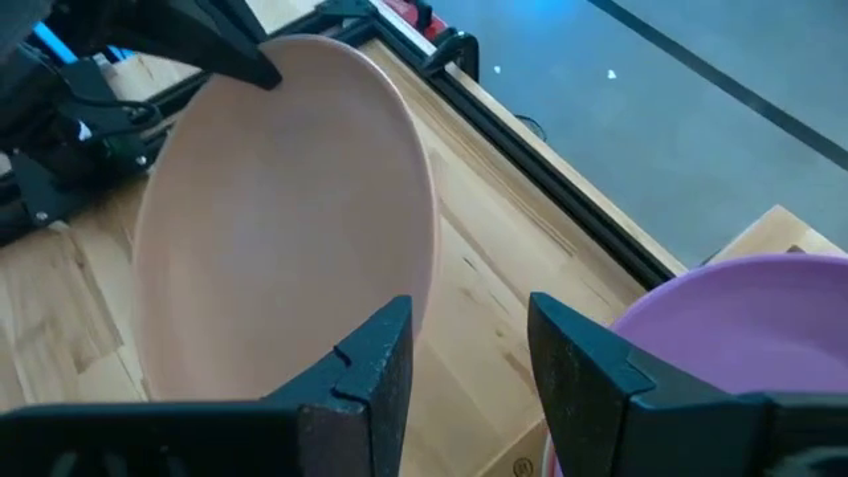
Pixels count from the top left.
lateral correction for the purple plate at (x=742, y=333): right: 12 cm
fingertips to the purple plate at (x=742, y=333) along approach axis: 6 cm
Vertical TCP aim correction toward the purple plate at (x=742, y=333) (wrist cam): down
